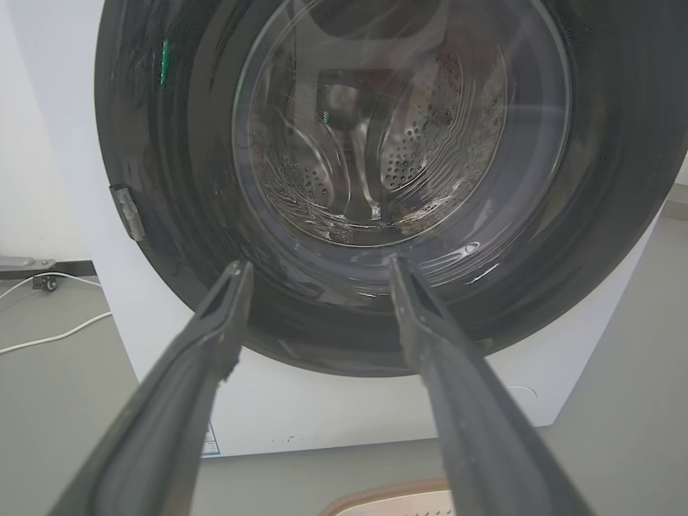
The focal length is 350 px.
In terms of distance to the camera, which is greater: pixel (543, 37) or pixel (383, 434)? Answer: Pixel (383, 434).
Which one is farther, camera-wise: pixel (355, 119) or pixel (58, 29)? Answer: Pixel (355, 119).
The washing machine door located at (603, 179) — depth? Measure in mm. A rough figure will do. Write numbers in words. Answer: Three hundred twenty-four millimetres.
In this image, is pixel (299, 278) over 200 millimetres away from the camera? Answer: Yes.
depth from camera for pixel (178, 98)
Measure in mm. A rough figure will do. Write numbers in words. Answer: Two hundred fifty-seven millimetres.
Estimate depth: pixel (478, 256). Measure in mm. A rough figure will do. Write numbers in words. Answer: Three hundred ninety-nine millimetres.
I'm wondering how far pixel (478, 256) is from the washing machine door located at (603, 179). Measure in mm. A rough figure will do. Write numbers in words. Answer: One hundred thirty-five millimetres.
